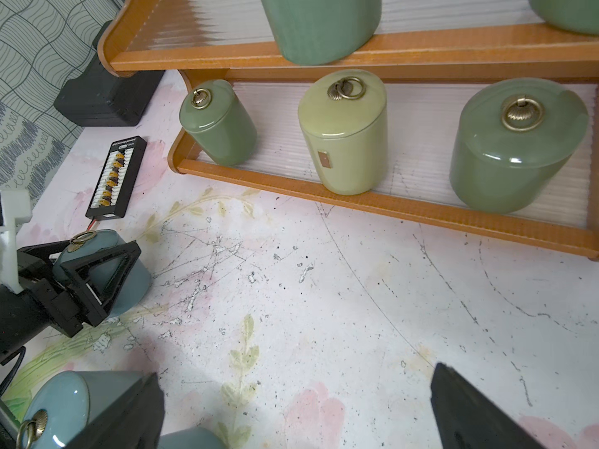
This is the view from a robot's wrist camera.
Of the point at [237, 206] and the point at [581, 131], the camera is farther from the point at [237, 206].
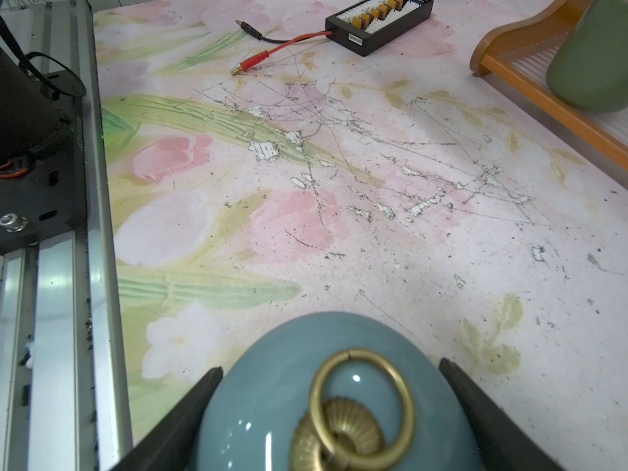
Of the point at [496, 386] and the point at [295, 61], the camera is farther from the point at [295, 61].
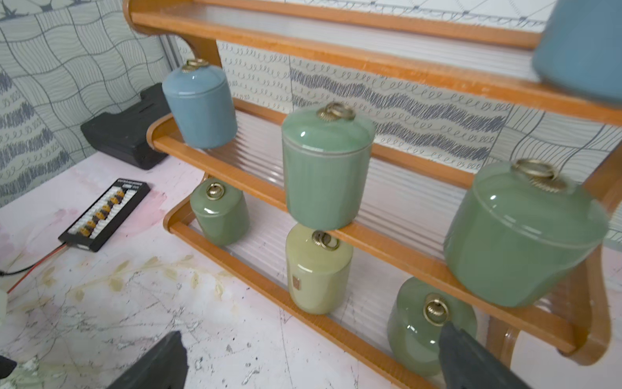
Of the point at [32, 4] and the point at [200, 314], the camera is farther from the point at [32, 4].
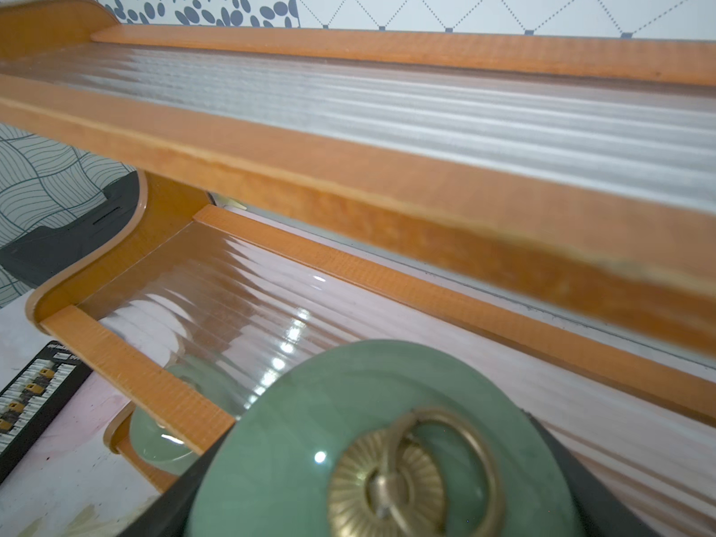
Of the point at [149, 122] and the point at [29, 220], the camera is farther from the point at [29, 220].
